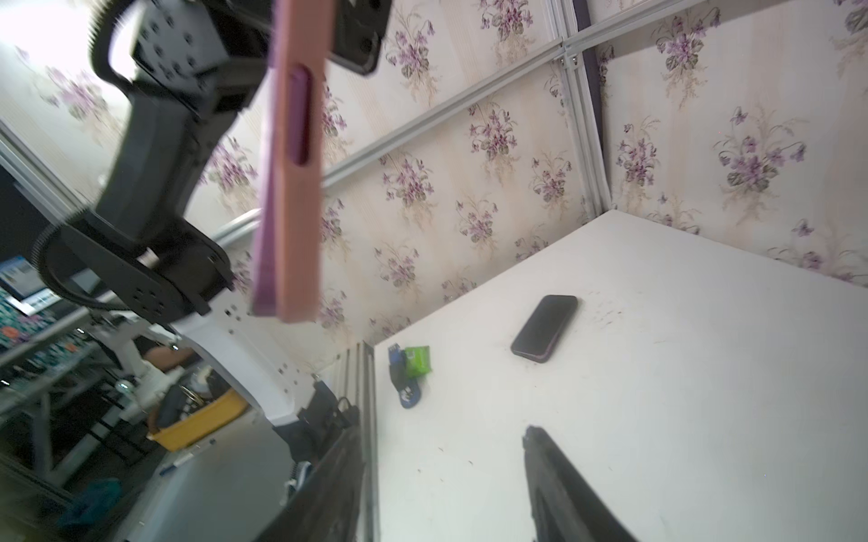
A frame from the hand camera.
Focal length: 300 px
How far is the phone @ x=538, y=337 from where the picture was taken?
Roughly 21.3 in.
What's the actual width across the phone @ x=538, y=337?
2.6 in or so.
